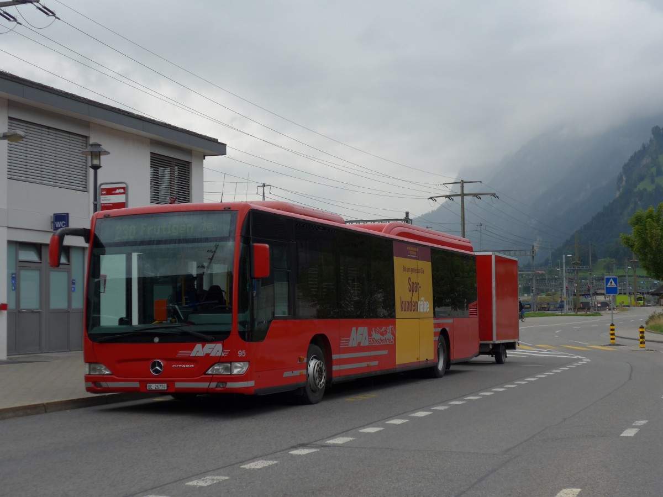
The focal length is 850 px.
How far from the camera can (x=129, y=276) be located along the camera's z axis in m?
11.8

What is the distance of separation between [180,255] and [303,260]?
2.18m

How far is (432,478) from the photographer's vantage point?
23.3ft

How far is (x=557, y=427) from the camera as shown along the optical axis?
10344mm

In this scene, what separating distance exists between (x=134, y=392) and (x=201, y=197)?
52.8 ft

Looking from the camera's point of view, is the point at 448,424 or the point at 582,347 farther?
the point at 582,347

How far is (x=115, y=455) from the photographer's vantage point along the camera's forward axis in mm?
8273

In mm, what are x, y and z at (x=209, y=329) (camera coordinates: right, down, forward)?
(-1632, 1079, 11281)

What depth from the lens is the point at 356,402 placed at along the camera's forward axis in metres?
13.6

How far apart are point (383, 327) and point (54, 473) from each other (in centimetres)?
925

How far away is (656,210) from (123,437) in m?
52.8

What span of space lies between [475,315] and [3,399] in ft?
42.9

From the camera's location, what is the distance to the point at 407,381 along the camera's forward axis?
18328mm

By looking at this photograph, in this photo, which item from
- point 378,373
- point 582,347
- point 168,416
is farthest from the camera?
point 582,347

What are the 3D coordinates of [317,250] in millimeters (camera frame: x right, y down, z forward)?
(-225, 40, 13523)

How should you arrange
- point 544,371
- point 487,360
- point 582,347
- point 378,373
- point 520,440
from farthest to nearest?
point 582,347, point 487,360, point 544,371, point 378,373, point 520,440

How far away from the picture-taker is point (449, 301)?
66.2 feet

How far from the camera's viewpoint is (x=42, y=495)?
6426 millimetres

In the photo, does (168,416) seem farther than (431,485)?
Yes

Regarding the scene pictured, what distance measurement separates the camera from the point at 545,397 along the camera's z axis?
14.2 metres

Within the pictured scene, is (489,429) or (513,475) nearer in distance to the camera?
(513,475)

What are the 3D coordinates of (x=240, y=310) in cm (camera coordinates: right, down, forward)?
(-122, 82, 1131)

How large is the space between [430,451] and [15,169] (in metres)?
16.1
